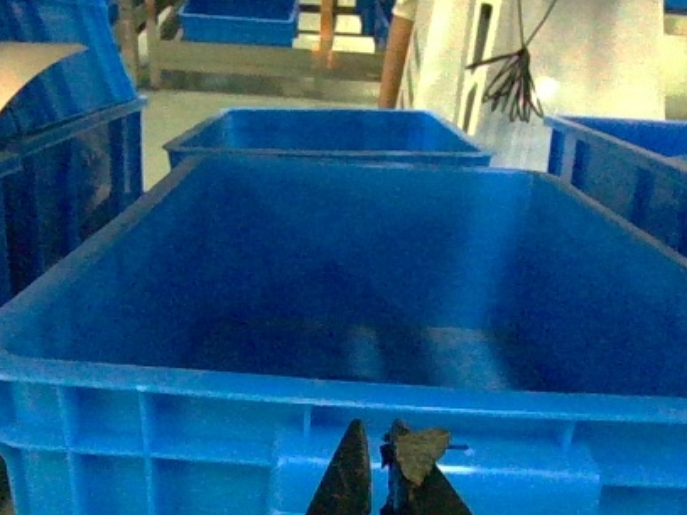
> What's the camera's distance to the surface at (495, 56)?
Its depth is about 1.252 metres.
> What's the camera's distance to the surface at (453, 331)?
Its depth is about 0.645 metres.
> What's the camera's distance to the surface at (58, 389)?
Its depth is about 0.208 metres.
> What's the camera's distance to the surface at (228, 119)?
Its depth is about 1.013 metres.
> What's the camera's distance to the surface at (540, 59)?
Its depth is about 1.254 metres.
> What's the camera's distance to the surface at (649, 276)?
Its depth is about 0.393 metres.
